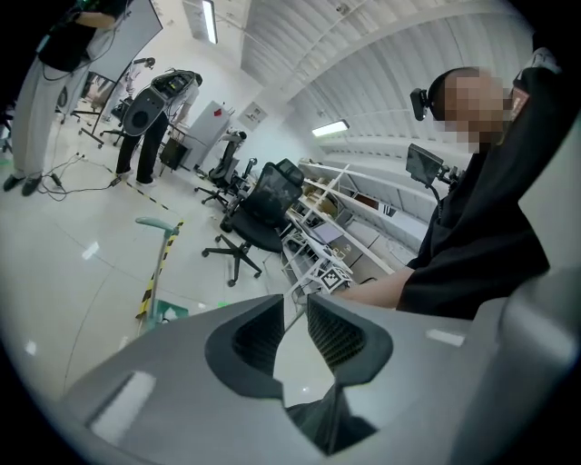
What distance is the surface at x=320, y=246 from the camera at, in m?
1.238 m
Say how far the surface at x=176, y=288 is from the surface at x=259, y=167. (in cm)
342.7 cm
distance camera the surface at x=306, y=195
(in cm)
291.5 cm
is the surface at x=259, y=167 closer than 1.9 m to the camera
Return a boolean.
false
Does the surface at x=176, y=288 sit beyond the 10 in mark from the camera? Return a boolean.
true
